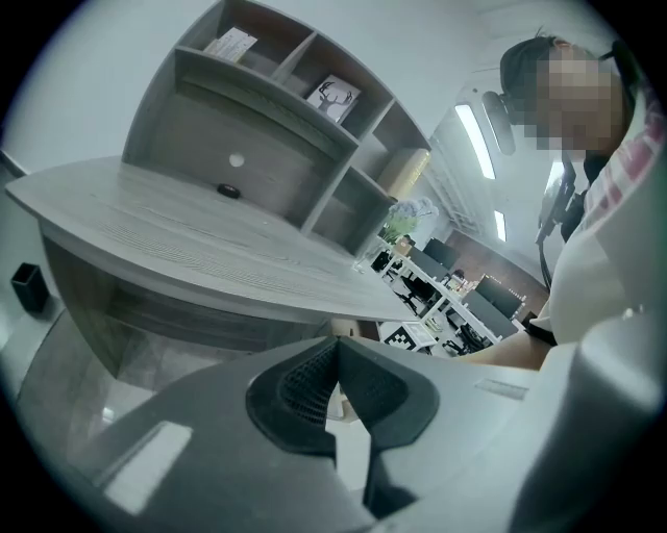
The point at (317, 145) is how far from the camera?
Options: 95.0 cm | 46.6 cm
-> 46.6 cm
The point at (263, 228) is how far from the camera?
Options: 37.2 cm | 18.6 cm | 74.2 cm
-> 37.2 cm
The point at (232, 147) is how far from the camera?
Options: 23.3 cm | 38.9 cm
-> 38.9 cm
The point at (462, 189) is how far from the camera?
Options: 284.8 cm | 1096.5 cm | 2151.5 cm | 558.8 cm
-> 284.8 cm
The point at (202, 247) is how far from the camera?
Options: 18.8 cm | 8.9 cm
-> 18.8 cm
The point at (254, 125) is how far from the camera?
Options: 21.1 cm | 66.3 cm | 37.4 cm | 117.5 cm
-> 37.4 cm
